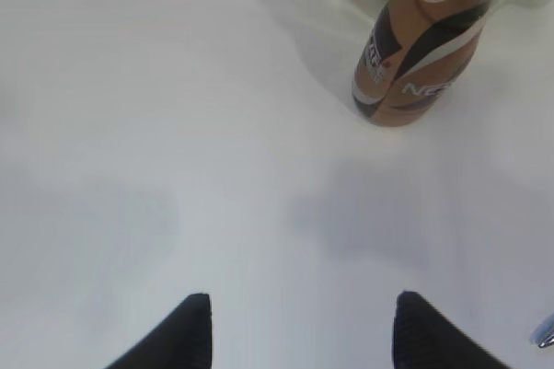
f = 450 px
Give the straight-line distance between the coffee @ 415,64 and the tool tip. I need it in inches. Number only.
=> 6.9
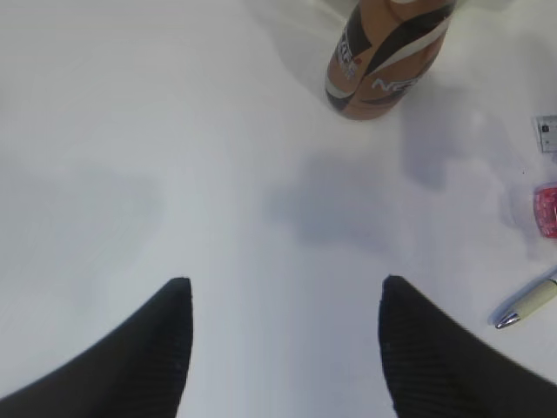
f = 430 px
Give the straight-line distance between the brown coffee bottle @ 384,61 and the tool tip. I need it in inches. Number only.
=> 6.9
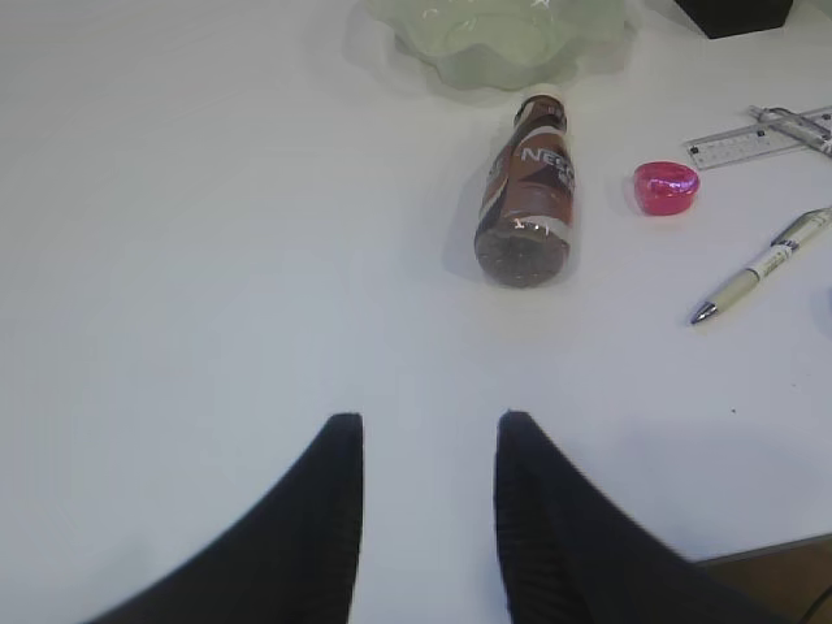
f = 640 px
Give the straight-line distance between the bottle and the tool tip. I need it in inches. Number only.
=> 11.1
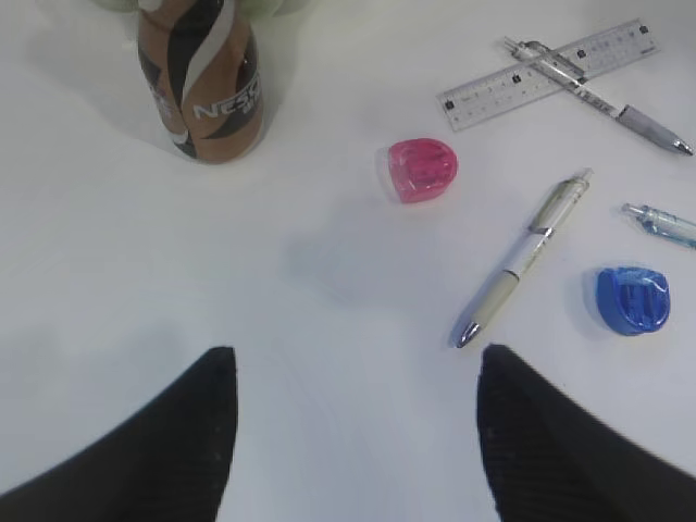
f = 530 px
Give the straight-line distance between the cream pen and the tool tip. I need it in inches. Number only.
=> 8.9
